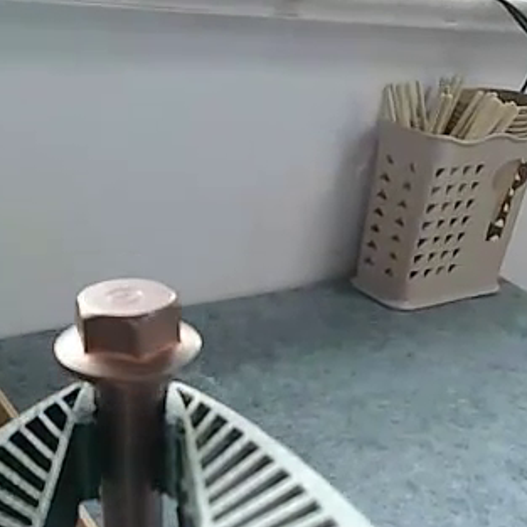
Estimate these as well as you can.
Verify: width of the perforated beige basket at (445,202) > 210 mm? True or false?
False.

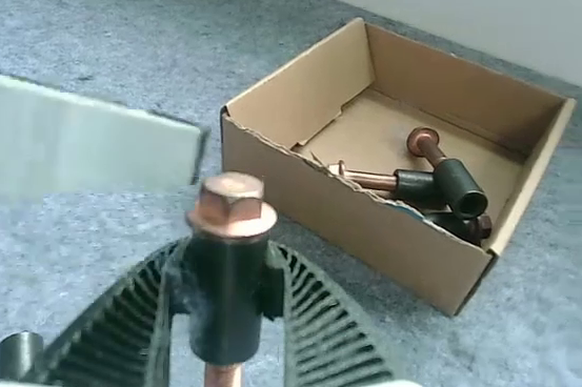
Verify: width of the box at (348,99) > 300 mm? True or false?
False.

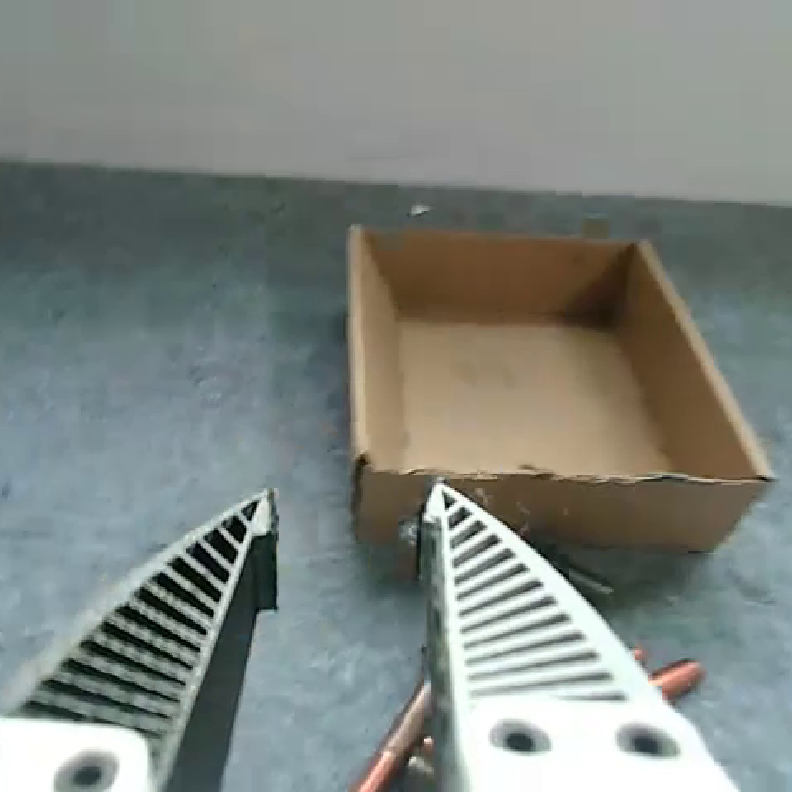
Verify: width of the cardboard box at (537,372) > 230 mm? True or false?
False.

